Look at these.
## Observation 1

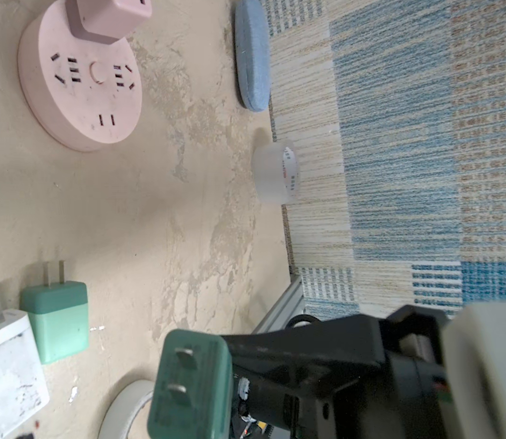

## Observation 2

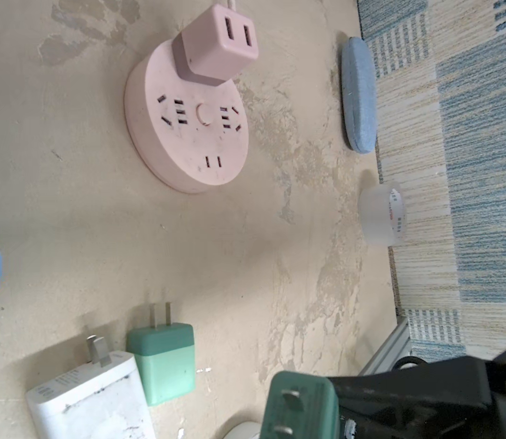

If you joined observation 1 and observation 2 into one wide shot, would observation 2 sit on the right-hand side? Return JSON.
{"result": "no"}
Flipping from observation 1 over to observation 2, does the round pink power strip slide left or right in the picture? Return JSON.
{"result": "right"}
